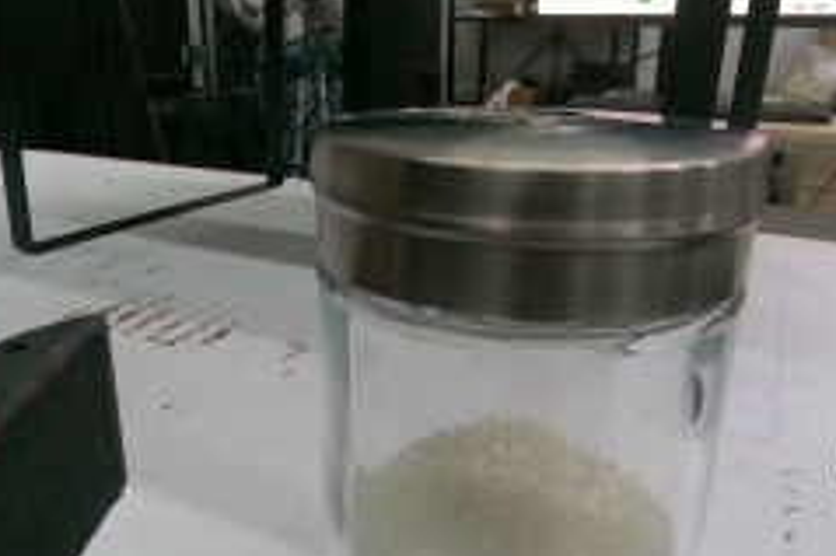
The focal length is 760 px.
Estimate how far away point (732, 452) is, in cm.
21.7
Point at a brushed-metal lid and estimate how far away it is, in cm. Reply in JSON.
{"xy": [522, 218], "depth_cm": 6.4}
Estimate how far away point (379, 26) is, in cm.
250.2
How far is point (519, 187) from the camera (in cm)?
6.3
